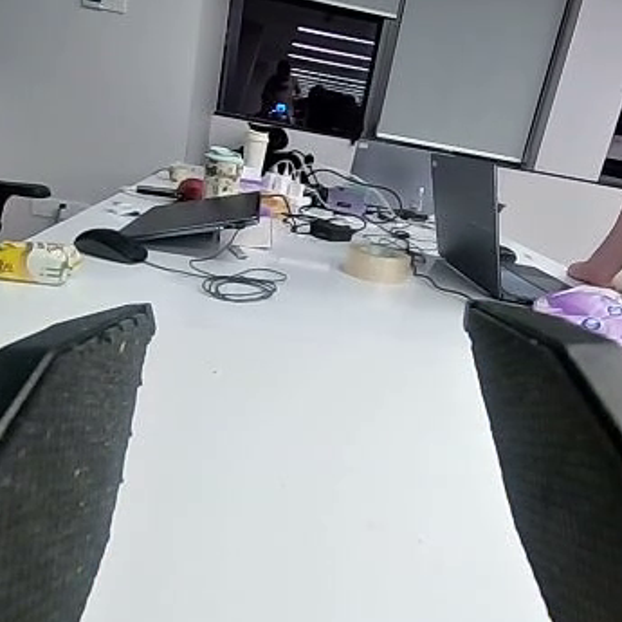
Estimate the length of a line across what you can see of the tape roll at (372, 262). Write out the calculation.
True span: about 11.1 cm
Edges: (347, 257), (410, 270)
Span in pixels = sqrt((410 - 347)^2 + (270 - 257)^2) = 64 px
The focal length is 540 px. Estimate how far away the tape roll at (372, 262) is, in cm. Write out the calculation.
Depth = focal length * true span / span in pixels = 540 * 11.1 / 64 = 93.7 cm
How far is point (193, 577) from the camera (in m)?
0.277
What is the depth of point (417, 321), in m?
0.756
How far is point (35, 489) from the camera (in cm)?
6.3
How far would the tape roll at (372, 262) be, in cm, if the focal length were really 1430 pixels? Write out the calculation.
Depth = focal length * true span / span in pixels = 1430 * 11.1 / 64 = 248.0 cm
